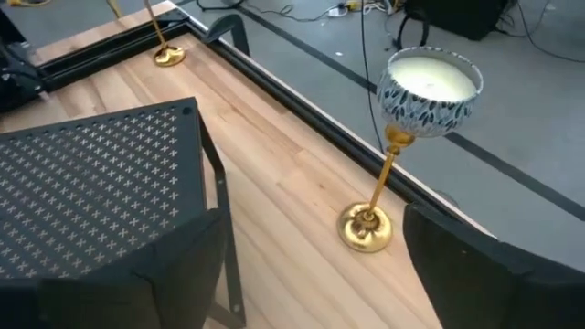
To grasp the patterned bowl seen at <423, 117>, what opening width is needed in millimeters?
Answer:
around 56 millimeters
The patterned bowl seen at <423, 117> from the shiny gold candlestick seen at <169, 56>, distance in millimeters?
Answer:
around 567 millimeters
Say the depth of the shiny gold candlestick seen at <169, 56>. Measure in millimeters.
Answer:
around 599 millimeters
